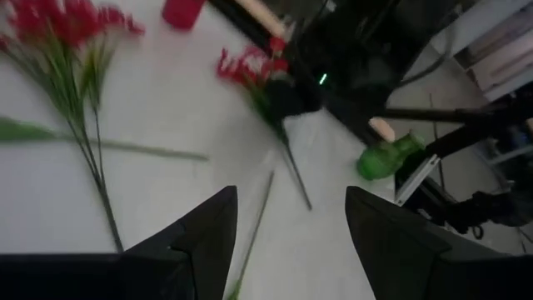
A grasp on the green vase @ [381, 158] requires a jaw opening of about 6.4 cm.
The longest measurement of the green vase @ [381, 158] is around 14.0 cm.
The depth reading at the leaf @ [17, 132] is 27.1 cm.
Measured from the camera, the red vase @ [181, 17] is 47.6 cm away.
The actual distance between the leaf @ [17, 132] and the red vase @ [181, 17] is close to 31.5 cm.
